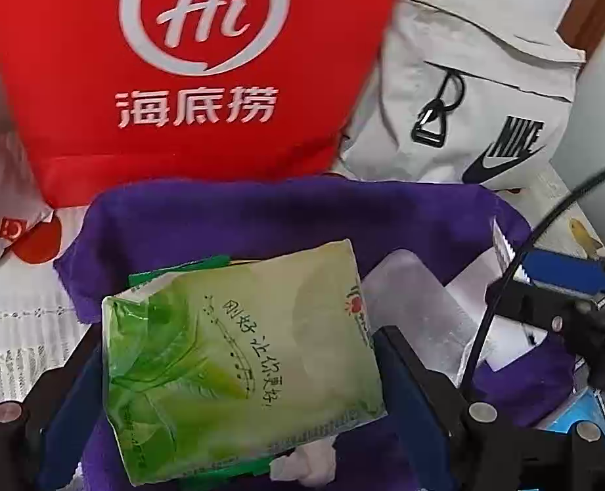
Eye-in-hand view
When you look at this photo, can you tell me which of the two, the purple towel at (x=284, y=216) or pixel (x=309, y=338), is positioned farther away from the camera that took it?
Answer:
The purple towel at (x=284, y=216) lies farther out.
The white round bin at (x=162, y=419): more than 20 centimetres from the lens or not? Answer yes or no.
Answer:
The camera can't see the white round bin from here.
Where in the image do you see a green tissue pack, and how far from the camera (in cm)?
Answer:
(x=243, y=360), 9.2 centimetres
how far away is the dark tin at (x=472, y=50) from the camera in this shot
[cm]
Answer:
I can't see the dark tin here.
